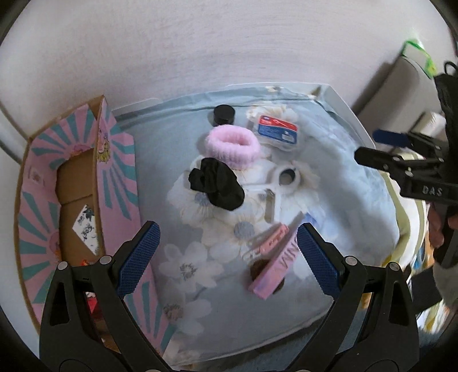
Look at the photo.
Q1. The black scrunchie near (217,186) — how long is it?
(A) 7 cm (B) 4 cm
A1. (A)

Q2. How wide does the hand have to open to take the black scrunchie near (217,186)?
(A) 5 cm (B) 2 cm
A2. (A)

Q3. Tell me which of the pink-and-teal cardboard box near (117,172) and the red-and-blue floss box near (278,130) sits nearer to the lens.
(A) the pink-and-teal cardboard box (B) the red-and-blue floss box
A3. (A)

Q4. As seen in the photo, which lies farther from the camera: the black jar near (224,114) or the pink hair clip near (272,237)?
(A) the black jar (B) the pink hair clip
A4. (A)

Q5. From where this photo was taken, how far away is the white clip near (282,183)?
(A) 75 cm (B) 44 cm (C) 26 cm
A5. (C)

